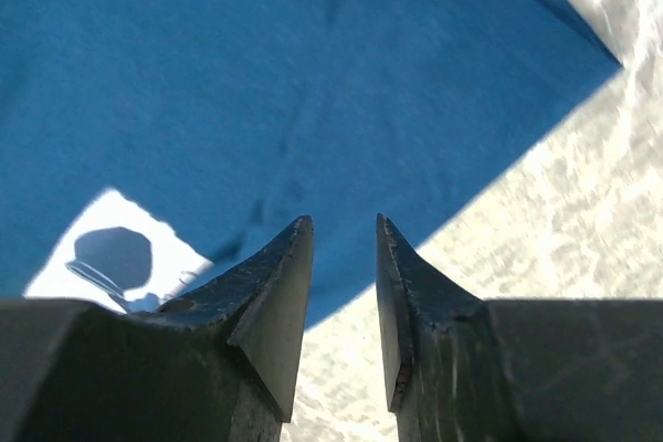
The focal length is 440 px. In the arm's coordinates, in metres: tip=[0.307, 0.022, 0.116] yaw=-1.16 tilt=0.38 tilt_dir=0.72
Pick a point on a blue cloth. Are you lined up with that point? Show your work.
Blue cloth: pixel (250, 71)
Spot straight below the gripper: (374, 115)
Offset right in the picture ≈ -0.069 m
Offset up in the picture ≈ 0.022 m
Picture right, in the arm's axes = (cos(yaw), sin(yaw)) = (cos(-1.16), sin(-1.16)) = (0.399, -0.917)
Picture up, in the arm's axes = (-sin(yaw), cos(yaw)) = (0.917, 0.399)
Move = offset right * picture right + offset up * picture up = -0.069 * (0.399, -0.917) + 0.022 * (0.917, 0.399) = (-0.007, 0.072) m
Goal = tip + move = (0.307, 0.022) + (-0.007, 0.072) = (0.300, 0.094) m
Length of the move = sqrt((-0.007)^2 + 0.072^2) = 0.072 m
Lined up (within 0.02 m)? 0.072 >= 0.02, so no
